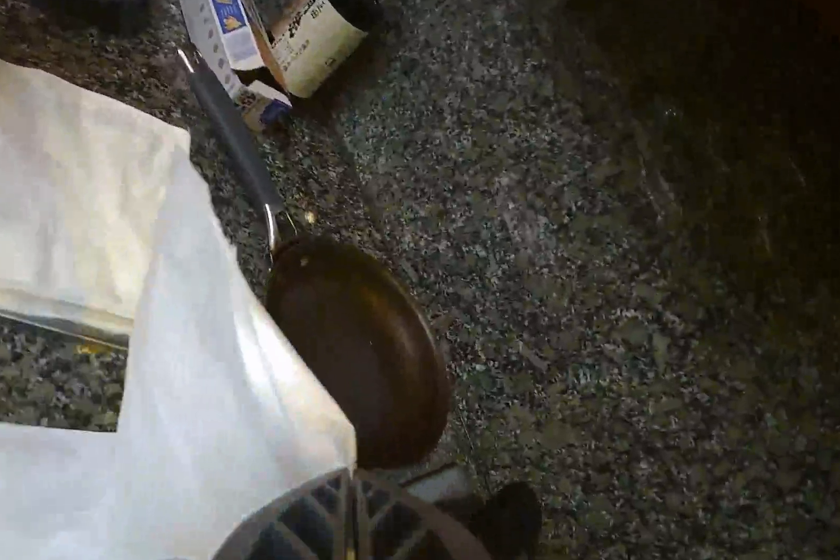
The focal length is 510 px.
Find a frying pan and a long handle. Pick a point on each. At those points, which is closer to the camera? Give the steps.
Frying pan: at (342, 310), depth ≈ 47.3 cm
Long handle: at (235, 136), depth ≈ 39.9 cm
Comparison: 39.9 < 47.3
Closer to the camera: long handle
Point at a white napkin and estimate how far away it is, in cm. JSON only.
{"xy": [34, 180], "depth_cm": 28.4}
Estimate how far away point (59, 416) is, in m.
0.285
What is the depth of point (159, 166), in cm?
35.6
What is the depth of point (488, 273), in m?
0.515
